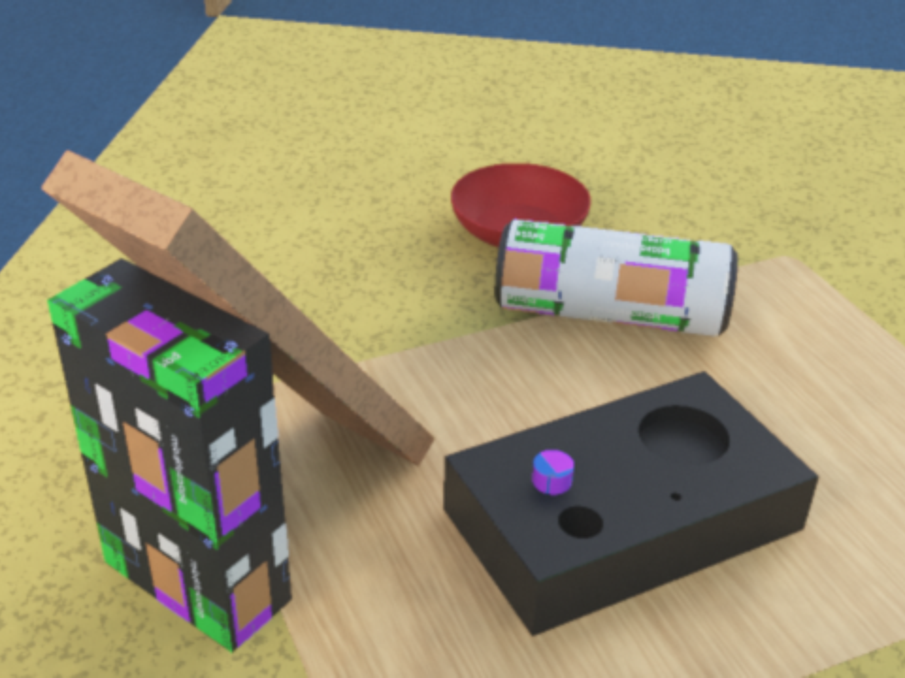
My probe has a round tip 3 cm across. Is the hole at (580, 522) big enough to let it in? no
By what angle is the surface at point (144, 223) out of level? 35°
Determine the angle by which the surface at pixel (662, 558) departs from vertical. 0°
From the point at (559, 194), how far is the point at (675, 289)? 16 cm
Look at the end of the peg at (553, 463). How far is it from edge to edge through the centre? 2 cm
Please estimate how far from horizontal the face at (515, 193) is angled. 43°
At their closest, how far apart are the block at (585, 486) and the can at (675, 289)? 6 cm
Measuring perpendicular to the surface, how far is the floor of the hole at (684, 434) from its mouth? 1 cm
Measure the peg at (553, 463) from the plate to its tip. 1 cm
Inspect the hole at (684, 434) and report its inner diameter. 4 cm
